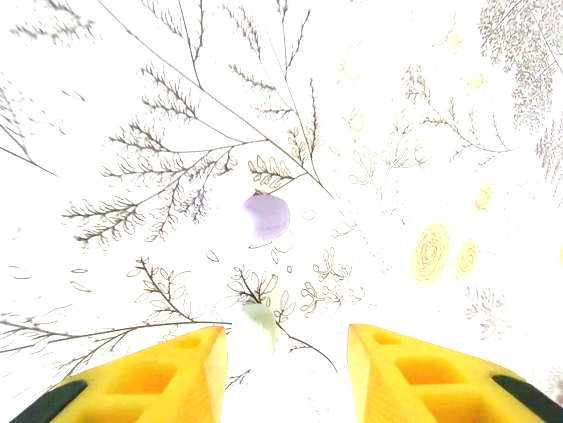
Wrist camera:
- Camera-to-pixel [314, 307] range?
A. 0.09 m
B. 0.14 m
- B
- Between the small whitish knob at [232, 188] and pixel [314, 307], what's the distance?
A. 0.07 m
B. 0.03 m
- A
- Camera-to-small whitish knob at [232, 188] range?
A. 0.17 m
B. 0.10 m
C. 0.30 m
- B
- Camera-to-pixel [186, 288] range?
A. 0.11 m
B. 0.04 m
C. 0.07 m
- A
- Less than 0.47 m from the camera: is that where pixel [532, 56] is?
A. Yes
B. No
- A
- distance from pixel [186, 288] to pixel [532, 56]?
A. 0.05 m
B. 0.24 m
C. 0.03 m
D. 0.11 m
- B
